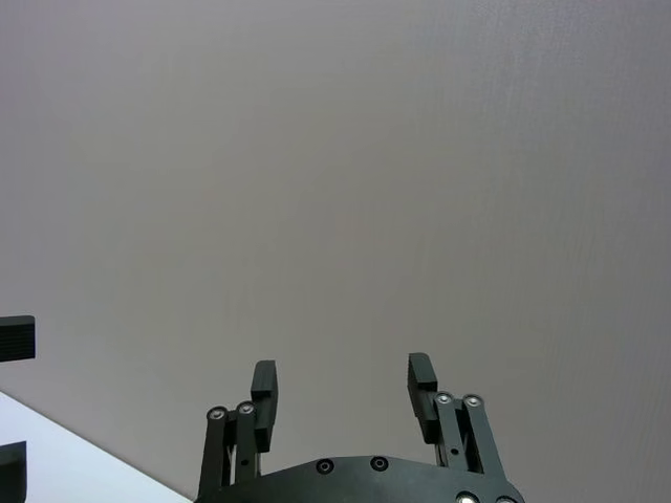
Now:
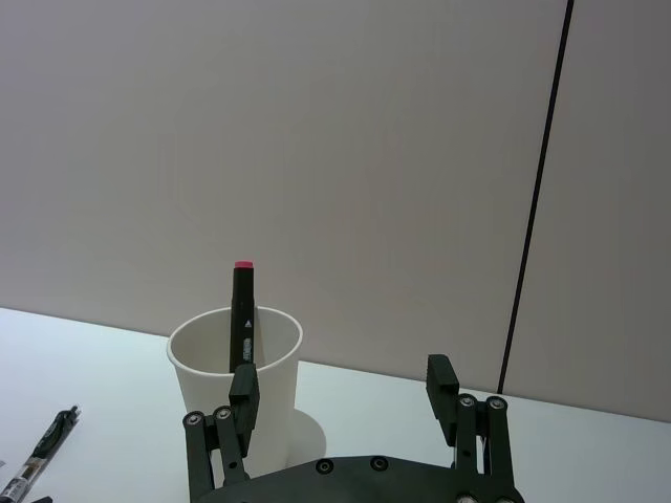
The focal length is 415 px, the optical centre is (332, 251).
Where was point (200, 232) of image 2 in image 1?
[286, 373]
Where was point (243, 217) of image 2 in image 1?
[352, 369]
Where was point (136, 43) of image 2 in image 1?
[275, 130]
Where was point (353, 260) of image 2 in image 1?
[513, 480]
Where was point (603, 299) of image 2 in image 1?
out of view
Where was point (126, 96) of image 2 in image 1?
[243, 188]
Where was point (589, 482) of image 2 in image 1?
out of view
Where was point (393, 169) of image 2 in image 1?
[615, 355]
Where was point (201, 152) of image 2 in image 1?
[317, 270]
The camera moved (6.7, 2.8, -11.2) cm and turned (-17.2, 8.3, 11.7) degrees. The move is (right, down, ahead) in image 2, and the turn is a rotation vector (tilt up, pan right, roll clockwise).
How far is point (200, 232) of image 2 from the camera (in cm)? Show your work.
In image 1: (286, 373)
Lens distortion: small
Without the rotation = (286, 373) rotated by (17.2, -8.3, -11.7) degrees = (240, 260)
Parallax in x = 240 − 200 = 40 px
Pixels from centre = 240 − 332 = -92 px
Depth = (focal length × move right − pixels from centre × move ahead) / parallax = (415 × 6.7 − (-92) × (-11.2)) / 40 = (2780.5 − 1030.4) / 40 = 1750.1 / 40 = 43.8 cm
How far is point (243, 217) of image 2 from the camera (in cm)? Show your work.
In image 1: (352, 369)
Lens distortion: small
Without the rotation = (352, 369) rotated by (17.2, -8.3, -11.7) degrees = (302, 242)
Parallax in x = 302 − 243 = 59 px
Pixels from centre = 302 − 332 = -30 px
Depth = (focal length × move right − pixels from centre × move ahead) / parallax = (415 × 6.7 − (-30) × (-11.2)) / 59 = (2780.5 − 336) / 59 = 2444.5 / 59 = 41.4 cm
